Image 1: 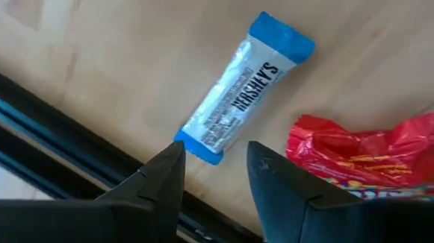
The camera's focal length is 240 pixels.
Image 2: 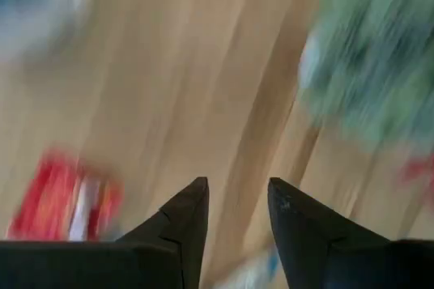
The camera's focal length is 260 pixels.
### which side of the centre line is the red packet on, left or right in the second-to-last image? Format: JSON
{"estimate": "right"}

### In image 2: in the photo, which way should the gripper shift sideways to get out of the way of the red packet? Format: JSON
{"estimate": "right"}

